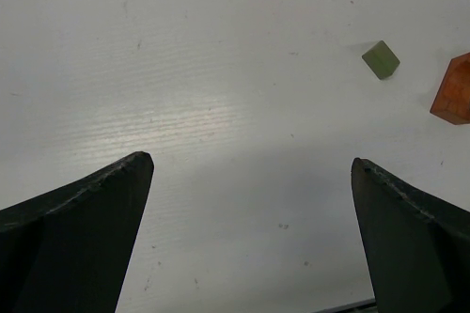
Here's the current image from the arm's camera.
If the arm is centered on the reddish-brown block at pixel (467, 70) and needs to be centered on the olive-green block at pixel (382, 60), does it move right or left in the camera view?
left
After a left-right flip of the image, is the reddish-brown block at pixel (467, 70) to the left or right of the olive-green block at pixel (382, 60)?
left
